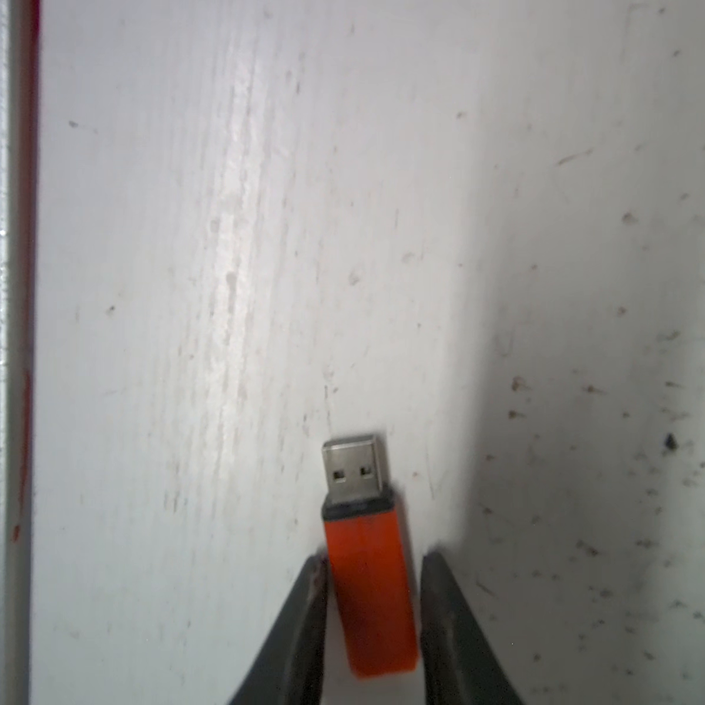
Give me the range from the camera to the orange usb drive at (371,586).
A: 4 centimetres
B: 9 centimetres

B

